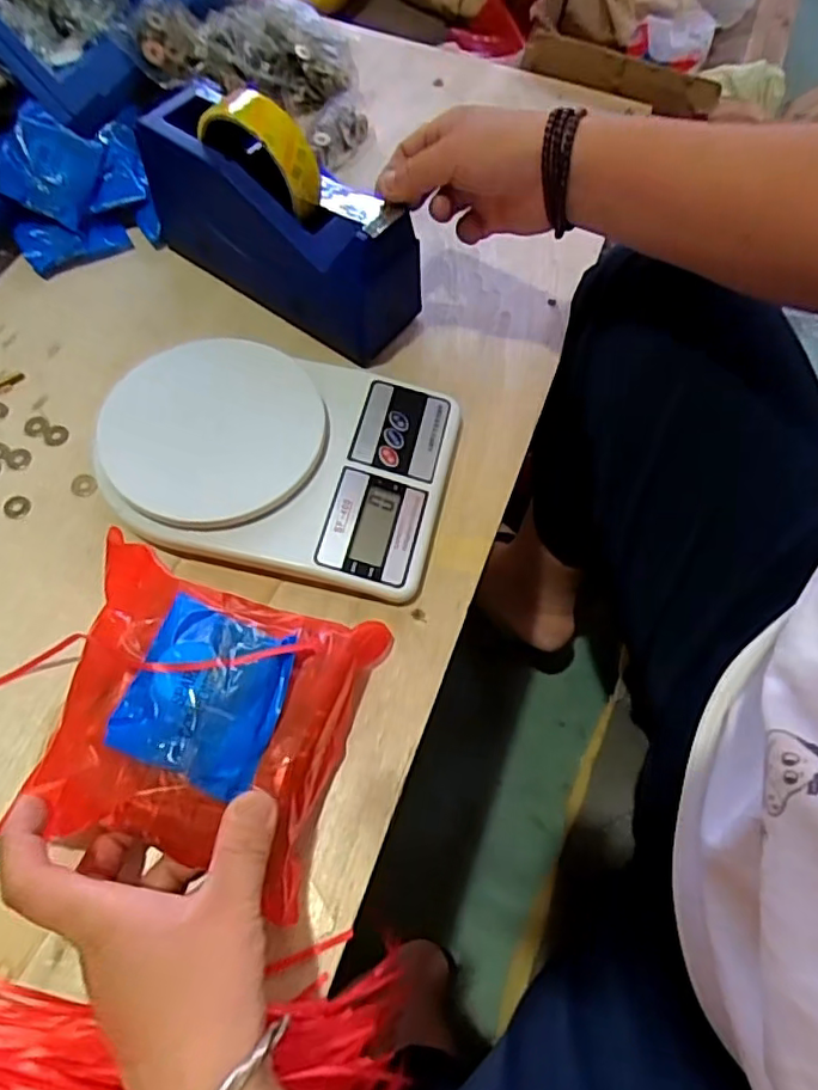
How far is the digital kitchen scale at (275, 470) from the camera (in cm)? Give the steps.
Edge pixels: (96, 419), (443, 502)
Actual size ≈ 22.3 cm
Size in the image = √((443 - 96)² + (502 - 419)²) = 357 px
Focal length ≈ 690 px
Depth = focal length × actual size / size in the image = 690 × 22.3 / 357 = 43.1 cm
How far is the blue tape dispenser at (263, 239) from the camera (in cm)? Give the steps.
Edge pixels: (136, 128), (420, 313)
Actual size ≈ 22.9 cm
Size in the image = √((420 - 136)² + (313 - 128)²) = 339 px
Depth = focal length × actual size / size in the image = 690 × 22.9 / 339 = 46.6 cm
